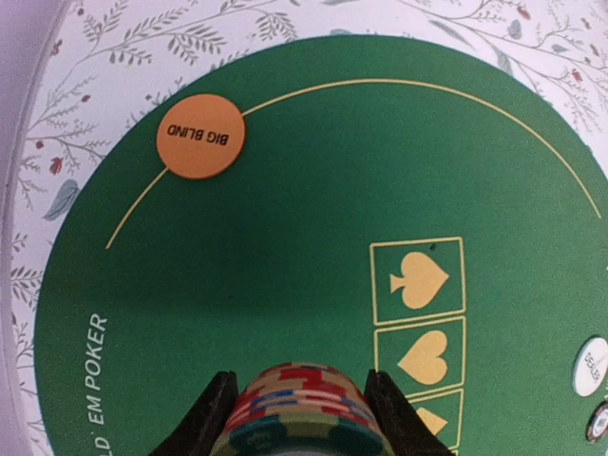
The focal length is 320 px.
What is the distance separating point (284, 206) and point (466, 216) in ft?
0.341

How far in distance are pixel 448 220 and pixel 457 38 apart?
5.35 inches

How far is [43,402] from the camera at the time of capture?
0.141 metres

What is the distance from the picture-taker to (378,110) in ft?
0.570

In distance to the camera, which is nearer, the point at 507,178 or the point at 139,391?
the point at 139,391

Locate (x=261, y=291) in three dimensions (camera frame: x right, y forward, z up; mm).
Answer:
(-20, 159, -34)

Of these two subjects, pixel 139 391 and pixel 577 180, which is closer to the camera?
pixel 139 391

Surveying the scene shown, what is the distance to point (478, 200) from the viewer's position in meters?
0.172

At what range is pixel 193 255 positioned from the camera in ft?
0.519

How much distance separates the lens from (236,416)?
0.064 metres

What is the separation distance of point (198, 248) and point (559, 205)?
23.4 cm

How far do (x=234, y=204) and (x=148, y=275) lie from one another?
0.059 metres

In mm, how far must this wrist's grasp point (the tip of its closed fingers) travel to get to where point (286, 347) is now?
64

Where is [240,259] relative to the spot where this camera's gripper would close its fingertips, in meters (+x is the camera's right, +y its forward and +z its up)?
(-0.031, 0.066, 0.034)

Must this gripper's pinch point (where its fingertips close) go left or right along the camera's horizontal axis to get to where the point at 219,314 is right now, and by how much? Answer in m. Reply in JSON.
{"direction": "left", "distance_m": 0.041}

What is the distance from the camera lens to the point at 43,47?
0.550 ft

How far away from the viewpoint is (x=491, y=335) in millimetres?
163

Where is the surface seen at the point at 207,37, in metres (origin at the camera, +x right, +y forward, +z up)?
(-0.059, 0.176, 0.117)

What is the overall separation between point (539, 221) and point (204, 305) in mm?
210

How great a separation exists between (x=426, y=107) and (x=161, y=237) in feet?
0.548

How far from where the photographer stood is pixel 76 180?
160mm

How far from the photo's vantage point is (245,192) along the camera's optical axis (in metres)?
0.163

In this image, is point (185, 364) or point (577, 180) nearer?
point (185, 364)

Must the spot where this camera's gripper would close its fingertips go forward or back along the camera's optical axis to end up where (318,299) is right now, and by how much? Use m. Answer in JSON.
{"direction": "forward", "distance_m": 0.066}

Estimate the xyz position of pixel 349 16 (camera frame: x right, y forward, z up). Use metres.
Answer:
(0.032, 0.183, 0.137)
